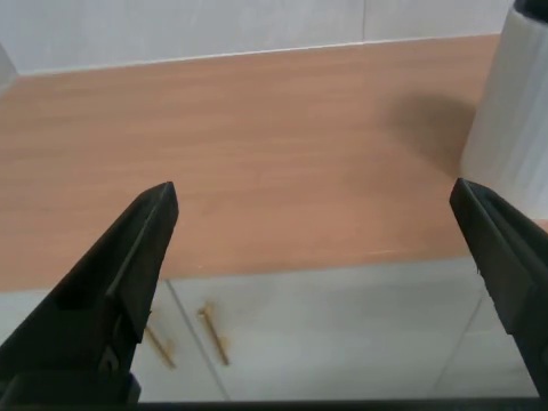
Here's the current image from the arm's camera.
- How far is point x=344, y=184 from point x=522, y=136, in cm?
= 21.6
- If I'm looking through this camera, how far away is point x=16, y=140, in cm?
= 66.4
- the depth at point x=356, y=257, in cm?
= 42.1
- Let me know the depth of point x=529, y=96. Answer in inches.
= 13.8
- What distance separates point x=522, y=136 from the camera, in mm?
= 374
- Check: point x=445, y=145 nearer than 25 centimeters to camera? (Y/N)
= N.
